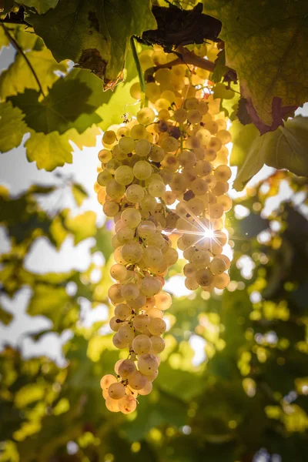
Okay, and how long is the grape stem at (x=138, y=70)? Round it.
Estimated 5 centimeters.

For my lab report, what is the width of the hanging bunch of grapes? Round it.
I'd put it at 9 centimeters.

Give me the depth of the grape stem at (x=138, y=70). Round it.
Depth: 45 centimeters.

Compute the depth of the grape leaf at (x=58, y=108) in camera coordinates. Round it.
It's roughly 52 centimeters from the lens.

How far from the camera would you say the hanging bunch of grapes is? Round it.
That's 44 centimeters.

